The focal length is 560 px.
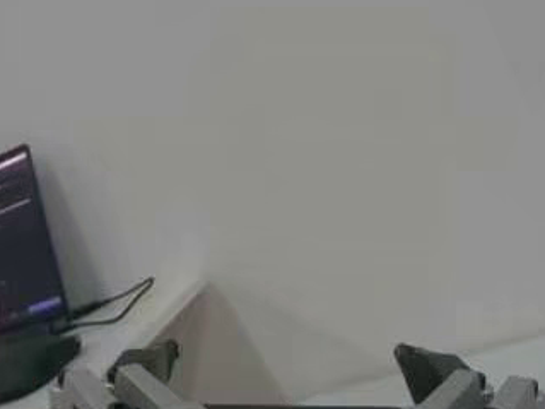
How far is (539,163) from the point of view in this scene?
2.141 feet

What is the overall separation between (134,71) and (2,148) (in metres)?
0.241

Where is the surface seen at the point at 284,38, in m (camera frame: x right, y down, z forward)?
(0.015, -0.204, 0.697)

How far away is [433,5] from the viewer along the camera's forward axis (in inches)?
25.61

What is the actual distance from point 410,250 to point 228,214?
0.242 m

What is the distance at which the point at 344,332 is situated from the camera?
0.745 meters

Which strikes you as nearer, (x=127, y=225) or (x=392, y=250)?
(x=392, y=250)

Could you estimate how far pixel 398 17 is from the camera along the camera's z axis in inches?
26.03

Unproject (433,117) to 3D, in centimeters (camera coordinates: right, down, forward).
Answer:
(19.1, -10.3, 67.2)

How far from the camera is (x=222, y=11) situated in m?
0.708

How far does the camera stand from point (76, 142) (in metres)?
0.789

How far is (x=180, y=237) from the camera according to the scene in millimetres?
777

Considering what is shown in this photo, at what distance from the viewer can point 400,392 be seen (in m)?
0.683

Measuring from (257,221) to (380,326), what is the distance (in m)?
0.211

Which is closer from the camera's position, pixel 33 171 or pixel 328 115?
pixel 328 115

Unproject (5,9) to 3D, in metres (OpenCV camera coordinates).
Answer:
(-0.370, -0.270, 0.776)

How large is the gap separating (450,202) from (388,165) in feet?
0.285

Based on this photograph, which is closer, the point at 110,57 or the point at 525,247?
the point at 525,247

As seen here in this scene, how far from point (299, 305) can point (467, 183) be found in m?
0.265

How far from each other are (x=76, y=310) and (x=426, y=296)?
49.4 cm

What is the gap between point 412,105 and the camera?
675mm
